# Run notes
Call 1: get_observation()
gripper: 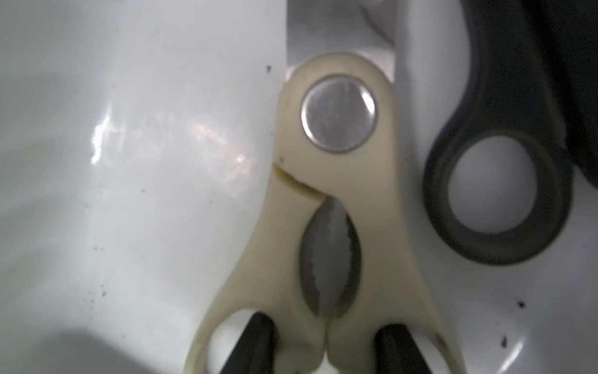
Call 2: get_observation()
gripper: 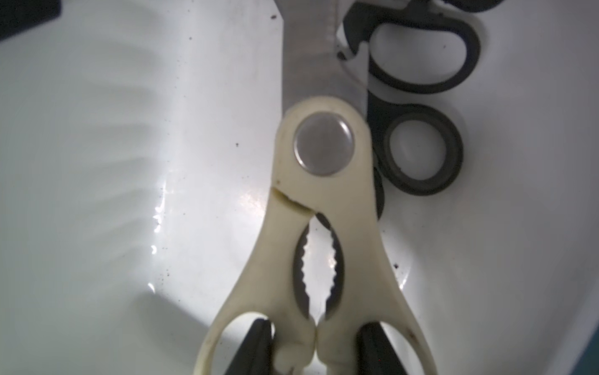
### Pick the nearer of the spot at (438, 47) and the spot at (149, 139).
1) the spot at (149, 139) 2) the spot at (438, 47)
2

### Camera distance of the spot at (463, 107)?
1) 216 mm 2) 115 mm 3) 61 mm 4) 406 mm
2

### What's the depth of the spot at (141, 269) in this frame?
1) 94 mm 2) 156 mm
2

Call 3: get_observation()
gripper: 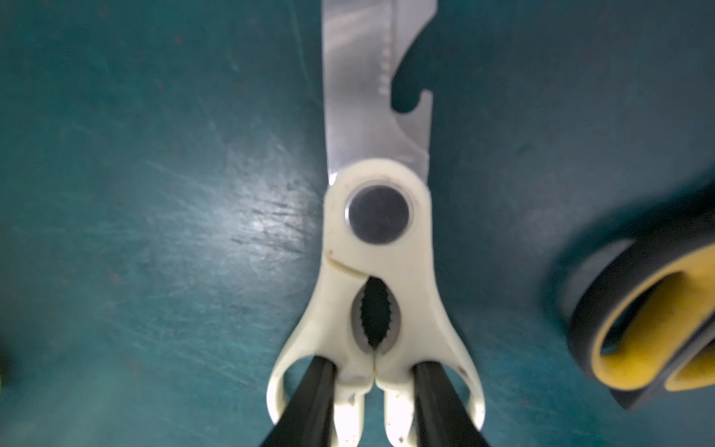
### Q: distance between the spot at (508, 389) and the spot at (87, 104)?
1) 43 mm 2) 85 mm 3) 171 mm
3

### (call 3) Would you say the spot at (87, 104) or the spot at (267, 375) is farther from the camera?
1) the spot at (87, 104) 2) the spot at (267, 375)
2

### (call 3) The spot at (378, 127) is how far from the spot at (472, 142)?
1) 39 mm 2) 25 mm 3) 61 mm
2

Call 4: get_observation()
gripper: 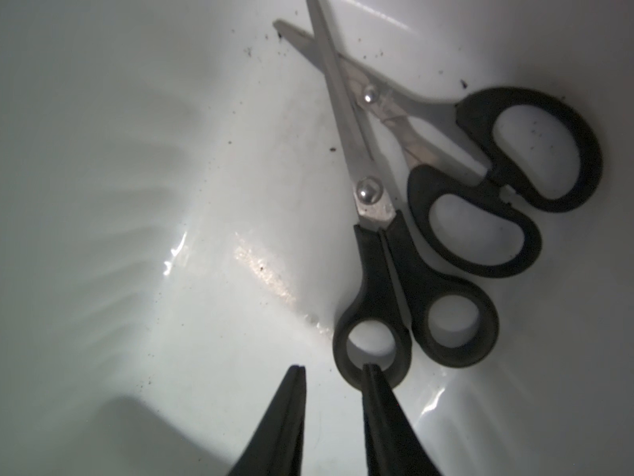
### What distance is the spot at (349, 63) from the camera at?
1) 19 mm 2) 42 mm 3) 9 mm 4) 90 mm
4

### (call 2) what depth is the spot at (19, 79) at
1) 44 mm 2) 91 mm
2

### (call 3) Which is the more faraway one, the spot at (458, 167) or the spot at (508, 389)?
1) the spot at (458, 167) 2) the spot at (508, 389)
2

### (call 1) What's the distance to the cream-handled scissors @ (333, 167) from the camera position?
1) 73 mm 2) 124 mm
1

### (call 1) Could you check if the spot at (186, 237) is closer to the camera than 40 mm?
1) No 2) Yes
1

